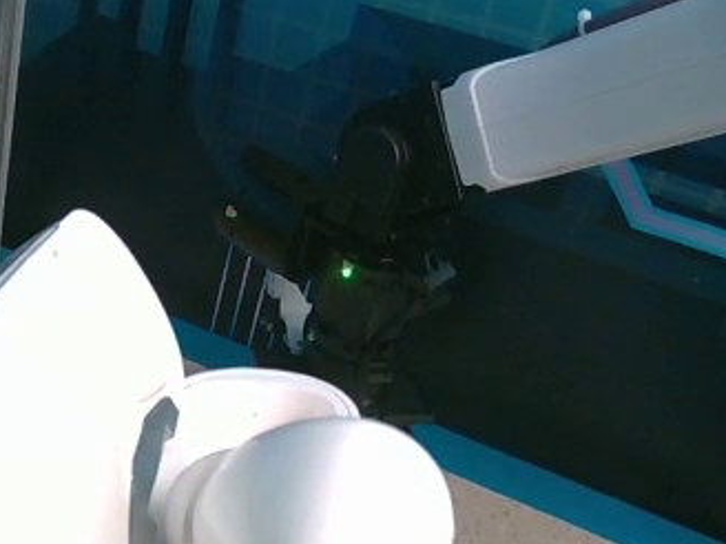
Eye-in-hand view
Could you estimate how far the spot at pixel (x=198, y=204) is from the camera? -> The spot at pixel (x=198, y=204) sits about 72.1cm away.
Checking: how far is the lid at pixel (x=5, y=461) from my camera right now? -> 5.5cm from the camera.
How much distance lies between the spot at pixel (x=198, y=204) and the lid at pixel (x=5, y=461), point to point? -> Approximately 68.0cm.
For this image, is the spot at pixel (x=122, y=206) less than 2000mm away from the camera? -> Yes
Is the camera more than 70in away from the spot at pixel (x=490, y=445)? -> No
